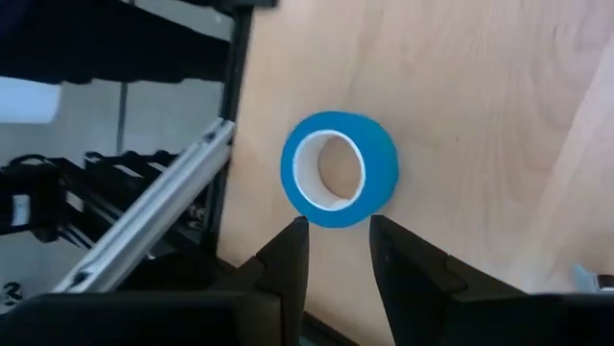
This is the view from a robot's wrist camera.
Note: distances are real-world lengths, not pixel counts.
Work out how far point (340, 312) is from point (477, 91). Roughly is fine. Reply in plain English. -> Taking depth into account, point (340, 312) and point (477, 91) are 15 centimetres apart.
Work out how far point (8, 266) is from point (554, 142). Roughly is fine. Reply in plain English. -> Taking depth into account, point (8, 266) and point (554, 142) are 414 centimetres apart.
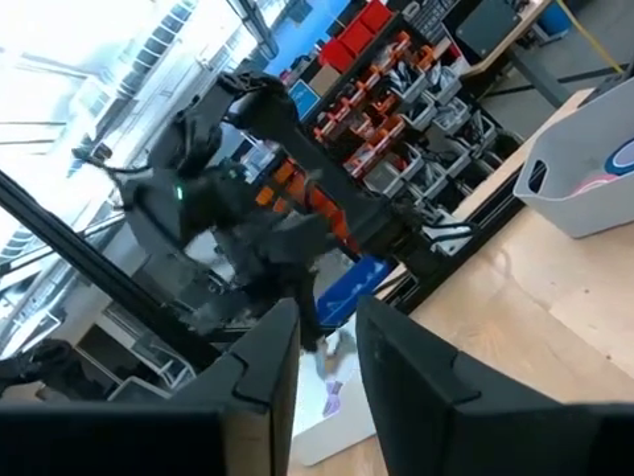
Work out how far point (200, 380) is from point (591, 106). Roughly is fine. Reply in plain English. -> Taking depth into account, point (200, 380) and point (591, 106) are 61 centimetres apart.
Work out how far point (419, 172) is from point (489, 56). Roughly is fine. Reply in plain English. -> Taking depth into account, point (419, 172) and point (489, 56) are 61 centimetres apart.
